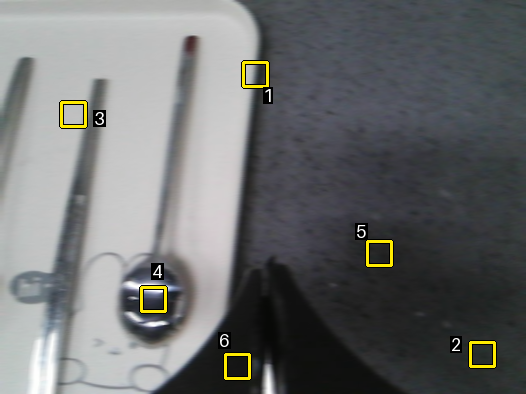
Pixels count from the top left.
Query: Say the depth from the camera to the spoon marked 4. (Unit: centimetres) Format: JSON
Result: {"value_cm": 21.6}
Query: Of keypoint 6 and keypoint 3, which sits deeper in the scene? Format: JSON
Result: {"value": "keypoint 3"}
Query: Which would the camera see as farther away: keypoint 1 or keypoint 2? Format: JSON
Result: {"value": "keypoint 1"}
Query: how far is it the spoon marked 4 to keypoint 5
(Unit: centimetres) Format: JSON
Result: {"value_cm": 12.2}
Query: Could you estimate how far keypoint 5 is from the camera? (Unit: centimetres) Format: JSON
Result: {"value_cm": 21.6}
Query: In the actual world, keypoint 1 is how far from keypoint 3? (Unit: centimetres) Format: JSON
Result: {"value_cm": 11.5}
